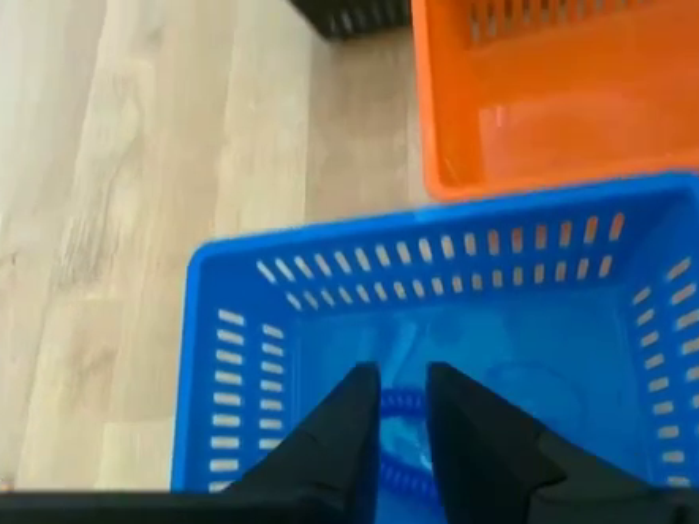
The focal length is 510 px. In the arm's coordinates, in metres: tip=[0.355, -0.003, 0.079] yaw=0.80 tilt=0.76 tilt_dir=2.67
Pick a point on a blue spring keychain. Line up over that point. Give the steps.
Blue spring keychain: pixel (402, 402)
Spot straight below the gripper: (441, 425)
Offset right in the picture ≈ -0.013 m
Offset up in the picture ≈ 0.009 m
Picture right, in the arm's axes = (cos(yaw), sin(yaw)) = (cos(0.80), sin(0.80)) = (0.697, 0.717)
Picture up, in the arm's axes = (-sin(yaw), cos(yaw)) = (-0.717, 0.697)
Move = offset right * picture right + offset up * picture up = -0.013 * (0.697, 0.717) + 0.009 * (-0.717, 0.697) = (-0.016, -0.003) m
Target = tip + move = (0.355, -0.003) + (-0.016, -0.003) = (0.339, -0.006) m
Distance to move = sqrt((-0.016)^2 + (-0.003)^2) = 0.016 m
Lined up before moving (within 0.02 m)? 0.016 < 0.02, so yes
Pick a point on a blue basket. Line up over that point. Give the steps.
Blue basket: pixel (225, 342)
Spot straight below the gripper: (441, 425)
Offset right in the picture ≈ -0.066 m
Offset up in the picture ≈ 0.025 m
Picture right, in the arm's axes = (cos(yaw), sin(yaw)) = (cos(0.80), sin(0.80)) = (0.697, 0.717)
Picture up, in the arm's axes = (-sin(yaw), cos(yaw)) = (-0.717, 0.697)
Move = offset right * picture right + offset up * picture up = -0.066 * (0.697, 0.717) + 0.025 * (-0.717, 0.697) = (-0.064, -0.030) m
Target = tip + move = (0.355, -0.003) + (-0.064, -0.030) = (0.291, -0.033) m
Distance to move = sqrt((-0.064)^2 + (-0.030)^2) = 0.071 m
Lined up before moving (within 0.02 m)? 0.071 >= 0.02, so no
